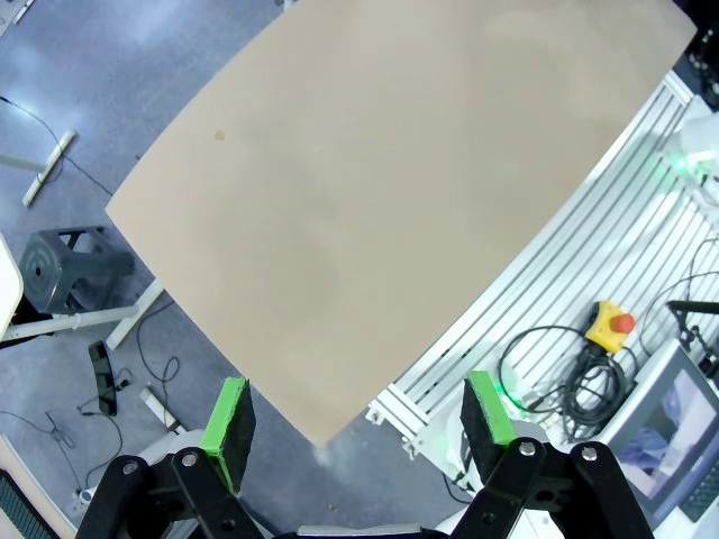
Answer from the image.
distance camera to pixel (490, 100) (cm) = 60.7
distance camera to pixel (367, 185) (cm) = 62.8
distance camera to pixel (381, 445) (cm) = 155.4
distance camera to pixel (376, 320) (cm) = 62.9
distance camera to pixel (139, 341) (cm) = 163.1
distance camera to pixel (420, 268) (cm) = 62.2
